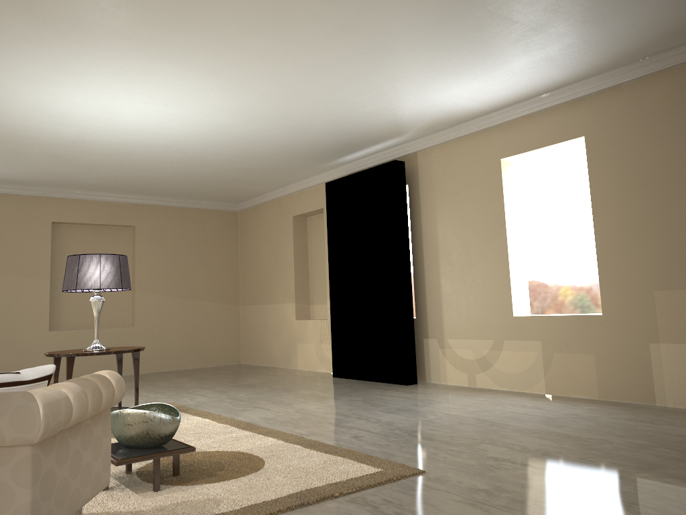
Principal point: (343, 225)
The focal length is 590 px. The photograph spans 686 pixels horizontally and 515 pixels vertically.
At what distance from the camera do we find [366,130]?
218 inches

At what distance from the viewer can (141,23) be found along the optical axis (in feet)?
11.0

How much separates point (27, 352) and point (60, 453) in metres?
6.13

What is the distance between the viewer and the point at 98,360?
745cm

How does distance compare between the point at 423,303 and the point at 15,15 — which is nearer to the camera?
the point at 15,15

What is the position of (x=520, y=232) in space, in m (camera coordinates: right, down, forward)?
(1.53, 0.06, 5.12)

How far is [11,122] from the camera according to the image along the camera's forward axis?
16.1 ft

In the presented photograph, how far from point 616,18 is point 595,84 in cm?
93

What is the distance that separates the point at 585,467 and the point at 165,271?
21.5 ft

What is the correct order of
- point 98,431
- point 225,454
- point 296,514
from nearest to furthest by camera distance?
point 98,431 → point 296,514 → point 225,454

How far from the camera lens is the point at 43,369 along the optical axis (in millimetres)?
1748

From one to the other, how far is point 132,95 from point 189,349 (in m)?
4.64

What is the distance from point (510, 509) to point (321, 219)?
18.6 ft

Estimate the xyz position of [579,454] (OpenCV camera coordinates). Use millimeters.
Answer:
(1116, 1082, 2803)

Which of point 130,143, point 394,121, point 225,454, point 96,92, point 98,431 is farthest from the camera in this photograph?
point 130,143

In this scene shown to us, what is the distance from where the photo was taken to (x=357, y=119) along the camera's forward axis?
521 centimetres

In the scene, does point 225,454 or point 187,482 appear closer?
point 187,482

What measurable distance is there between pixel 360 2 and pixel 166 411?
230 cm

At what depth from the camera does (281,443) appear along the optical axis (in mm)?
3254

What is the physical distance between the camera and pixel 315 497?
2296 mm

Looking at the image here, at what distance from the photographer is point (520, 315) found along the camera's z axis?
4.97 meters

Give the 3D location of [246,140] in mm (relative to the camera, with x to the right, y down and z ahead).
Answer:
(-923, -817, 5696)

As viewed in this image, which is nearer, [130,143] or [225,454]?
[225,454]
